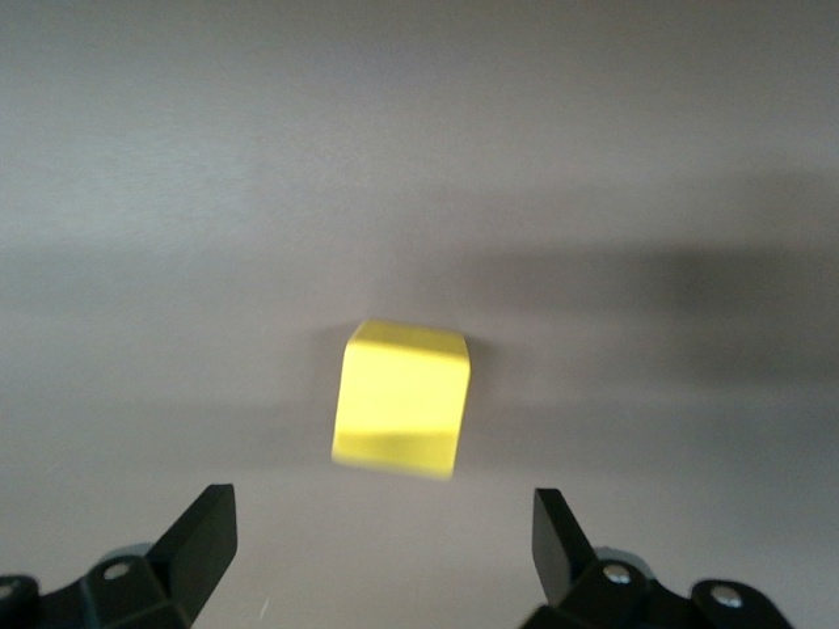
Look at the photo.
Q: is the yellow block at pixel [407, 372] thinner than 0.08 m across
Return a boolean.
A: true
